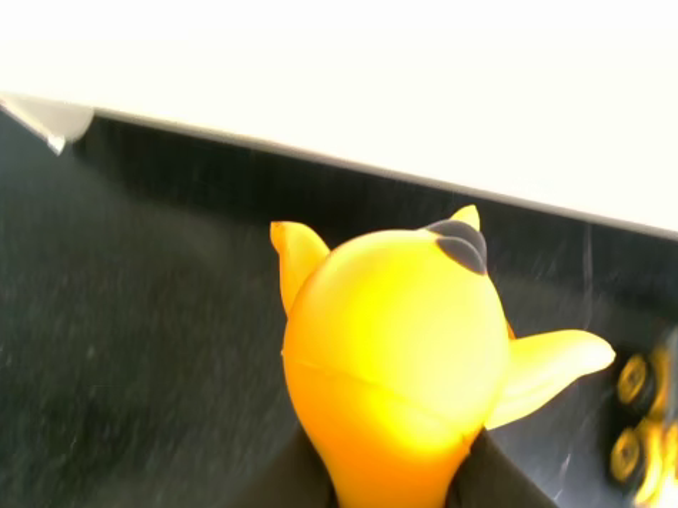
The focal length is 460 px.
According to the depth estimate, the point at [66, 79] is 0.270 m from the camera.
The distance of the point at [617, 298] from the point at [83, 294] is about 0.354 m.
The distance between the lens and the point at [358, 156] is 0.236 m.
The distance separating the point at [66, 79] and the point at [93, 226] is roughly 0.102 m.
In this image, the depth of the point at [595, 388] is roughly 0.278 m.
